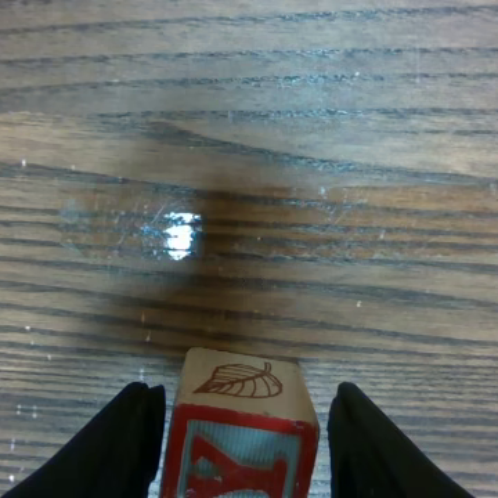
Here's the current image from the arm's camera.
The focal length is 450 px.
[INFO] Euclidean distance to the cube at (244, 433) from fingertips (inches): 0.4
